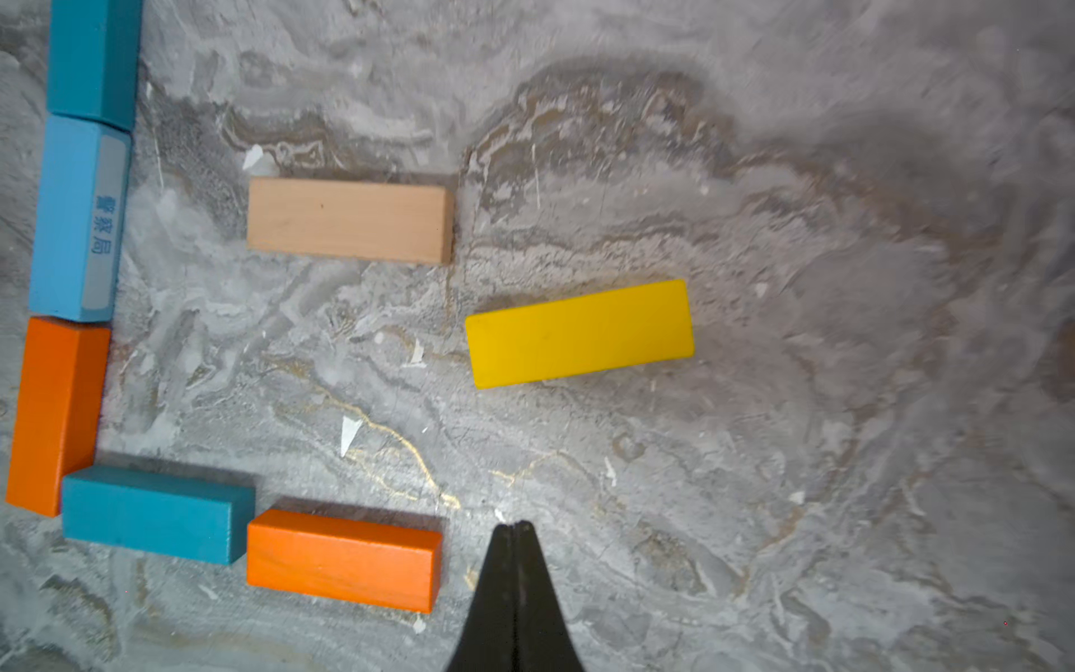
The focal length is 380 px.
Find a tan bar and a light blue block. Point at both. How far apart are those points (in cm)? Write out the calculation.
Tan bar: pixel (349, 220), depth ≈ 16.4 cm
Light blue block: pixel (87, 215), depth ≈ 17.5 cm
Gap across the image ≈ 12.8 cm
Depth gap = 17.5 − 16.4 = 1.1 cm
Total distance = √(gap across the image² + depth gap²) = √(12.8² + 1.1²) = 12.8 cm
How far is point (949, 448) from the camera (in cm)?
15.9
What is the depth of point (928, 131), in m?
0.155
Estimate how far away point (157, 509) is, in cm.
17.8
